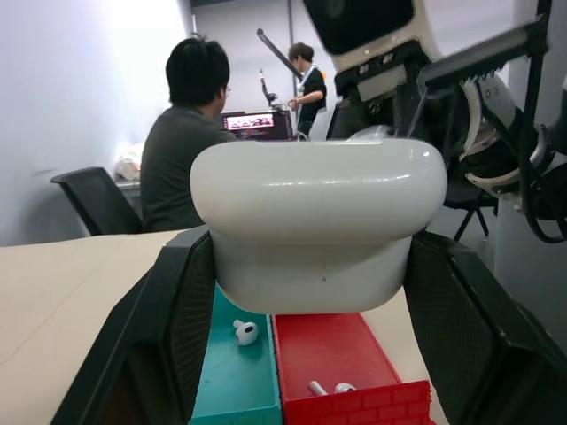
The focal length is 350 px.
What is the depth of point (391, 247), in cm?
8.6
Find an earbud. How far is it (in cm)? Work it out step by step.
Location: (246, 331)
Endpoints: (235, 334), (257, 328)
Size in pixels = √((257 - 235)² + (334 - 328)²) = 23 px
Real size ≈ 2.0 cm
Distance from the camera = focal length · real size / size in pixels = 350 · 2.0 / 23 = 30.4 cm
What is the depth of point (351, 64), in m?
0.16
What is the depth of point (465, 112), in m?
0.15
